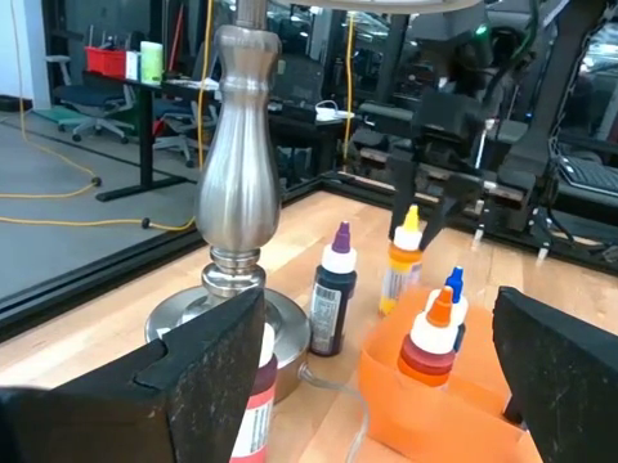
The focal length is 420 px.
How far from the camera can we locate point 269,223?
0.299m

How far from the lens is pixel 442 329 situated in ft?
0.862

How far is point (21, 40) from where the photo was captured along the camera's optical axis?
3.943 m

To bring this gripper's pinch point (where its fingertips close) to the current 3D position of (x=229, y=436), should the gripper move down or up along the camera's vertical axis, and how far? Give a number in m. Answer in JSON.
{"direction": "down", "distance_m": 0.021}

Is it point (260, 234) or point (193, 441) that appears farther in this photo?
point (260, 234)

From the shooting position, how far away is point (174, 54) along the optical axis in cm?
280.5

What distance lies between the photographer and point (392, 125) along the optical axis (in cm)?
111.4

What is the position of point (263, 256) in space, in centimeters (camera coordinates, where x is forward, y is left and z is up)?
(53.4, 5.7, -3.2)

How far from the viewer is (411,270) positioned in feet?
1.360

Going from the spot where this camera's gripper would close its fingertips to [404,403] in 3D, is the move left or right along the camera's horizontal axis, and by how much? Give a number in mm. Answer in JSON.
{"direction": "right", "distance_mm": 44}

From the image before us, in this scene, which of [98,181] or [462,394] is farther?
[98,181]

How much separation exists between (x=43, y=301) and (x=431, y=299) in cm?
31.2

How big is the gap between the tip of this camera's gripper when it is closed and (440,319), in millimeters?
172

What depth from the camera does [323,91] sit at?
3.079m

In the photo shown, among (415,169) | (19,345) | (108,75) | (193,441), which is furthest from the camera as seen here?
(108,75)

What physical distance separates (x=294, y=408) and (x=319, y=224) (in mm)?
387

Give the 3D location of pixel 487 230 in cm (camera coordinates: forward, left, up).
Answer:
(72.8, -32.2, 0.1)

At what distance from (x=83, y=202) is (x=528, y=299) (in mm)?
3110

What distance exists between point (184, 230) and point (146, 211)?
8.107 feet

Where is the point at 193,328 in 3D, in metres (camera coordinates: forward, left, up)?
(0.082, 0.022, -0.019)

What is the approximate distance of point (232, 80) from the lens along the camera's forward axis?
10.46 inches

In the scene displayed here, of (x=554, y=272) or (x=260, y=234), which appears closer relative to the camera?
(x=260, y=234)

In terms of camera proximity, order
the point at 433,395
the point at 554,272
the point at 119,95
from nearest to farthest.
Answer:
the point at 433,395 → the point at 554,272 → the point at 119,95

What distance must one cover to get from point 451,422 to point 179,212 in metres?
2.821

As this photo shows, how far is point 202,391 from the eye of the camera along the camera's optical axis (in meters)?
0.073

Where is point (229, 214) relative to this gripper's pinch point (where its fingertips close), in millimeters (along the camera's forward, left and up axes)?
(180, 72, 32)

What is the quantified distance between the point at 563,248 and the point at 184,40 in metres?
2.871
